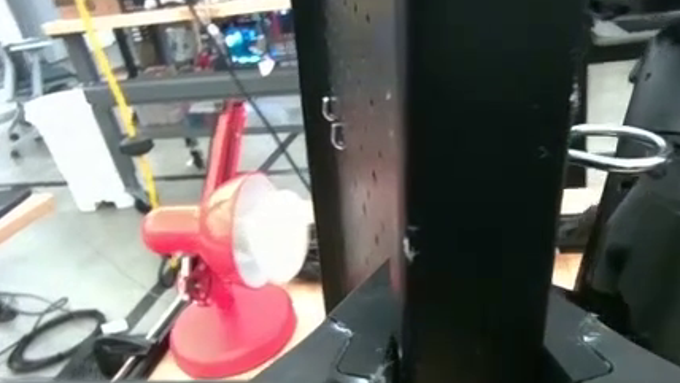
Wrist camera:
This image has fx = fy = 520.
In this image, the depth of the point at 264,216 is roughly 54.4cm.
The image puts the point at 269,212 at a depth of 54.8cm.
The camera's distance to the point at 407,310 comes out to 6.4cm.
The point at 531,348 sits 6.5cm from the camera.
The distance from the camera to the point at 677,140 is 18.1cm.
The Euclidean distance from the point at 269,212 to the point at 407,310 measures 49.1cm.
